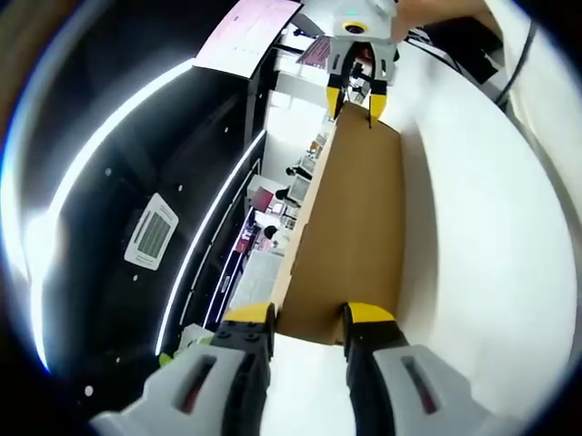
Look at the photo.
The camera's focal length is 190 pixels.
Compute the depth of the long brown cardboard shoe box at (349,227) in camera coordinates. Use mm.

Roughly 154 mm from the viewpoint.

Which sits closer to the camera, point (173,225) or point (295,140), in this frame?

It looks like point (173,225) is nearer.

Can you tell how far point (331,292) is from the camera, in mm?

It's 127 mm away.

At what distance from the camera does point (435,209) appear, in mm?

145 mm from the camera.

camera to point (356,253) distance pls
Use mm.

About 146 mm.

Which of point (368,162) and point (364,306) is the camera farther from?

Looks like point (368,162).

